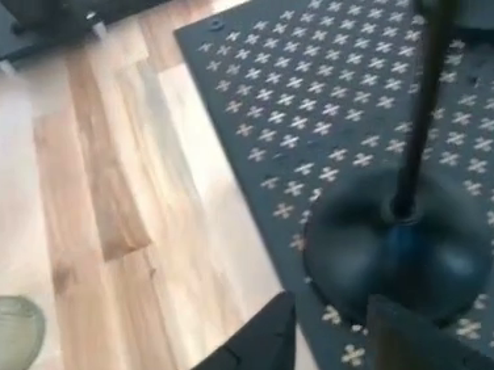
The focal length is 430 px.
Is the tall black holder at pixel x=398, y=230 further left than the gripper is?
no
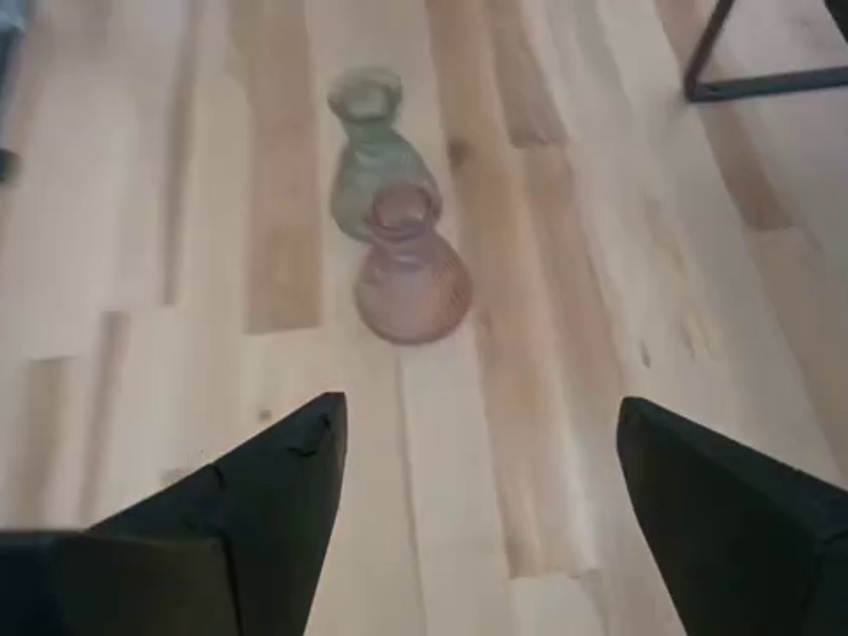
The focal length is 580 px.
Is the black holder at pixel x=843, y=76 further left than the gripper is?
no
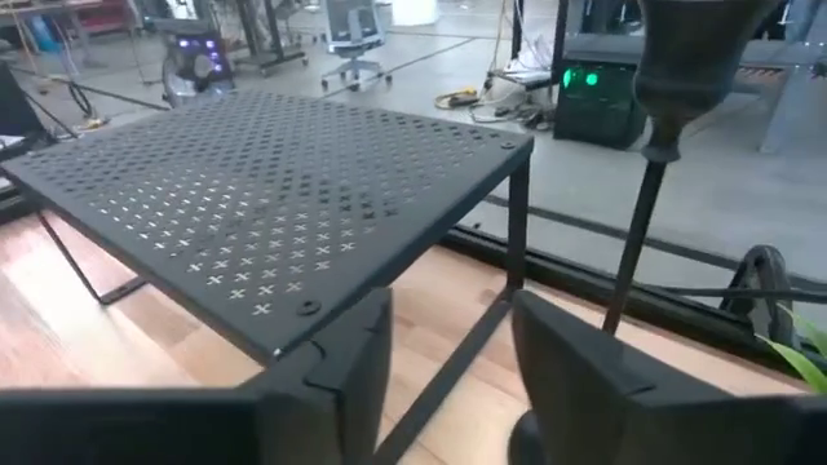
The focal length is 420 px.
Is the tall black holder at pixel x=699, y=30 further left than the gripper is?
no
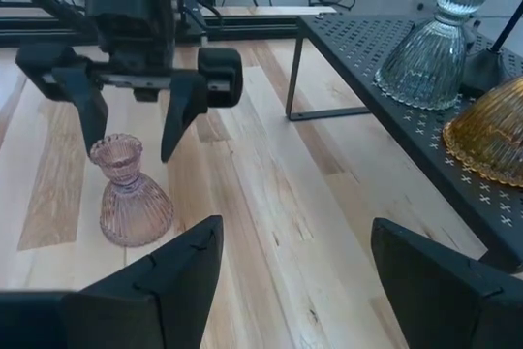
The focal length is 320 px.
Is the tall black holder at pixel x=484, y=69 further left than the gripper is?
no
